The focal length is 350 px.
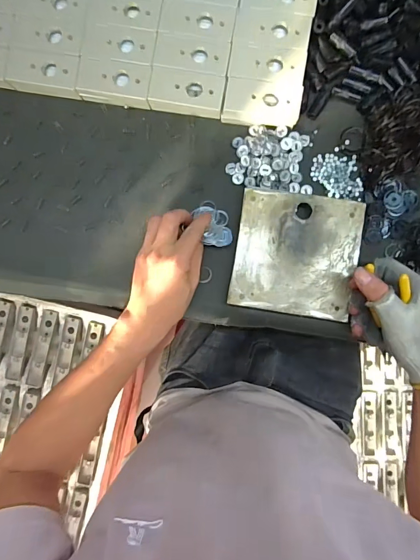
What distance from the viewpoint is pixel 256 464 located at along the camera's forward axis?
34.6 centimetres

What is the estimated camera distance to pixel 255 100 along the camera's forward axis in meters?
0.438

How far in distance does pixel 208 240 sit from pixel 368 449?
2.394 ft

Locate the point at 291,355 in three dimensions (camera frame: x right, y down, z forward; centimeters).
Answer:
(12.6, 11.6, 54.8)

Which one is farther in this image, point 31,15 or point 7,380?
point 7,380

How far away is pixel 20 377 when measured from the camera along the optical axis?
0.708 m

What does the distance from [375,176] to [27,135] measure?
460 mm

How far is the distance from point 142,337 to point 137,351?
19 millimetres

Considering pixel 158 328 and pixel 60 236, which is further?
pixel 60 236

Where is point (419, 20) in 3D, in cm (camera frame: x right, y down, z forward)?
(25.2, -31.2, 42.5)

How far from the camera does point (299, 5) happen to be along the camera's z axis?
432mm

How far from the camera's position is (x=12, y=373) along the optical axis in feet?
2.321

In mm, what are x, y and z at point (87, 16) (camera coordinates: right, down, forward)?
(-156, -334, 448)

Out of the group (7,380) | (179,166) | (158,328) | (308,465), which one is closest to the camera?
(308,465)

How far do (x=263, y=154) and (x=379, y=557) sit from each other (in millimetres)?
413

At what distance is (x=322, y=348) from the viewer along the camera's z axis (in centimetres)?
55.4

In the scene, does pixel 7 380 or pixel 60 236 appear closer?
pixel 60 236

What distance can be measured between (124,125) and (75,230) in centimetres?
15.3

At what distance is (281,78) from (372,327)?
322mm

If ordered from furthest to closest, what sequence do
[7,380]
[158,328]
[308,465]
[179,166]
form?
[7,380] → [179,166] → [158,328] → [308,465]

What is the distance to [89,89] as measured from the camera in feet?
1.489

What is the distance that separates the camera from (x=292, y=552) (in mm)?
244

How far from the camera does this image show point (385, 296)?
0.369 meters
